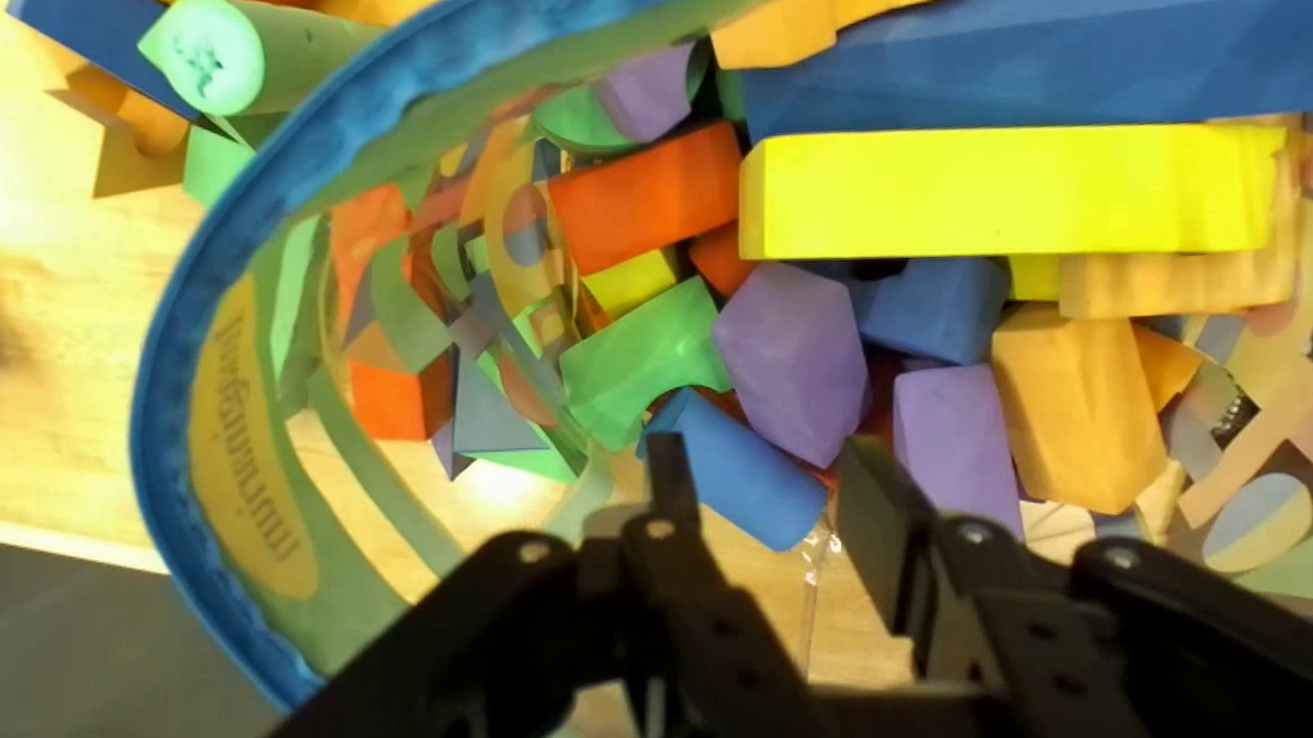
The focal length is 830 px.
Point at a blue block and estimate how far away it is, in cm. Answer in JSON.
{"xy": [984, 58], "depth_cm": 25.3}
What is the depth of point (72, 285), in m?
0.515
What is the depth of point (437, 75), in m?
0.146
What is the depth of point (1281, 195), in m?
0.265
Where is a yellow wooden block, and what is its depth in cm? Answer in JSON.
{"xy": [968, 192], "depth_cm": 25.0}
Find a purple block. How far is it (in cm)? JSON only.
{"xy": [786, 337], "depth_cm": 29.7}
